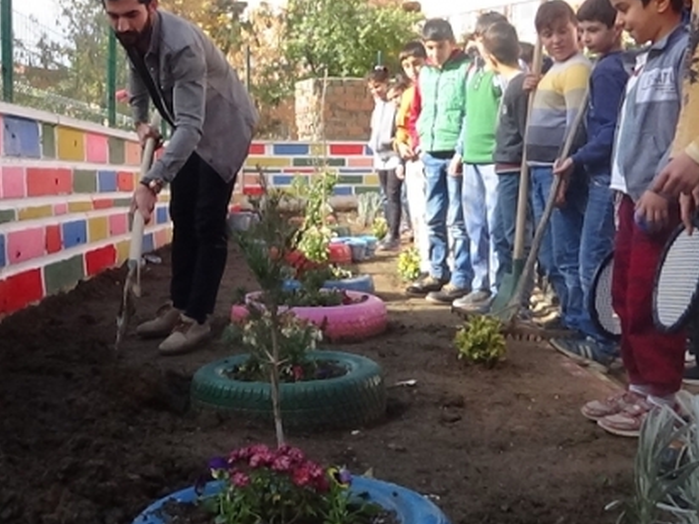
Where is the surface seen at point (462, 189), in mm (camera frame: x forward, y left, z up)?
(6267, -712, 468)

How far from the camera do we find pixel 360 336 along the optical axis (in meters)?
4.65

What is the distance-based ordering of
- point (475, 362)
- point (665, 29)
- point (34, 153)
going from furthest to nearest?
point (34, 153) → point (475, 362) → point (665, 29)

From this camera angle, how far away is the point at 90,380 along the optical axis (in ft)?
11.5

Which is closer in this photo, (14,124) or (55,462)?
(55,462)

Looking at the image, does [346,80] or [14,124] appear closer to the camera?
[14,124]

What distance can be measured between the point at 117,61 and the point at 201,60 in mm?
3739

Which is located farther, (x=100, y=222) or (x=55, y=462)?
(x=100, y=222)

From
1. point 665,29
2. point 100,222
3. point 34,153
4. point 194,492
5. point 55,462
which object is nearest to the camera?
point 194,492

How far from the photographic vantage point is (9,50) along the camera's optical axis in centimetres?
488

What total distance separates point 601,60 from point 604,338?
121 cm

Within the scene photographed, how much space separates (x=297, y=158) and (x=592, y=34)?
9947 millimetres

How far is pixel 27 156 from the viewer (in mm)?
4865

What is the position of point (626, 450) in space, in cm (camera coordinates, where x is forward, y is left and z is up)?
(288, -79, -54)

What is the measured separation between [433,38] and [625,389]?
3.57 m

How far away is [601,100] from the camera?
4.31 m

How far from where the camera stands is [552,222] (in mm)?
5040

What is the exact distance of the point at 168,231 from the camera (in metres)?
9.33

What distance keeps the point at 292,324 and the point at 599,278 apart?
1.25 meters

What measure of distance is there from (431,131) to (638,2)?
3499 millimetres

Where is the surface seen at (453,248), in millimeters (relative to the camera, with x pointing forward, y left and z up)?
(6494, -681, 92)

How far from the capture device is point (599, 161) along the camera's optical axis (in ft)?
14.2

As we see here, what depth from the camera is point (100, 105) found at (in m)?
6.95
